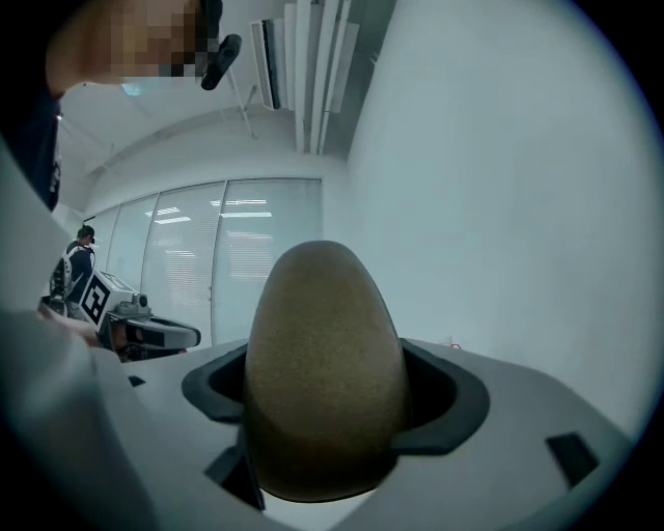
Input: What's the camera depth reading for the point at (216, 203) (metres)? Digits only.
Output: 1.46
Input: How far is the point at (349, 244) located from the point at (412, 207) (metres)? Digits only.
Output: 0.98
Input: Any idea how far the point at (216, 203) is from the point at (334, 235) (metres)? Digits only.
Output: 1.38
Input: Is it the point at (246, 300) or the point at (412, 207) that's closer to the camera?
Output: point at (412, 207)
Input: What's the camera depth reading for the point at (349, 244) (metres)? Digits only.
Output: 1.53
